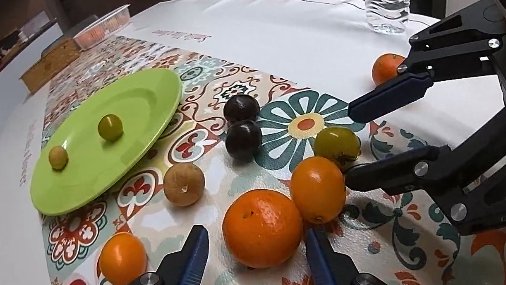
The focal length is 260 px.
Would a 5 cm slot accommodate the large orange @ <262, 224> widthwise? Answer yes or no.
Yes
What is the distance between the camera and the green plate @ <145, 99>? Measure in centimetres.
27.5 cm
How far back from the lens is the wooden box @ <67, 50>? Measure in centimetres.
69.1 cm
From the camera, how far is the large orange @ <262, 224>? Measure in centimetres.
11.2 cm
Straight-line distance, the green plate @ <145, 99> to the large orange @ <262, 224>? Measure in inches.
9.3 in
